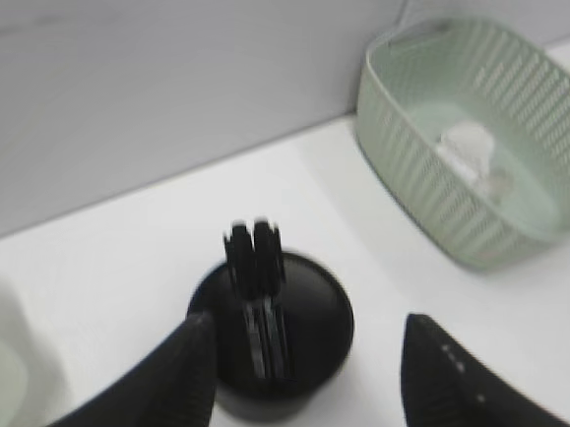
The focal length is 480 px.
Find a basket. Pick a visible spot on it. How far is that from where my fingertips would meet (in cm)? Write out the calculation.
Where the fingertips would meet: pixel (308, 362), depth ≈ 12.0 cm
Basket: pixel (436, 74), depth ≈ 44.7 cm
Forward = object depth - fingertip depth = 44.7 - 12.0 = 32.7 cm
Right of the fingertips ≈ 12.5 cm
Down from the fingertips ≈ -16.8 cm
Straight-line distance = sqrt(forward^2 + right^2 + down^2) = sqrt(32.7^2 + 12.5^2 + (-16.8)^2) = 38.8 cm
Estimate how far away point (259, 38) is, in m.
0.318
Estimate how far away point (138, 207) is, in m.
0.368
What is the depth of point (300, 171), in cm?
40.5
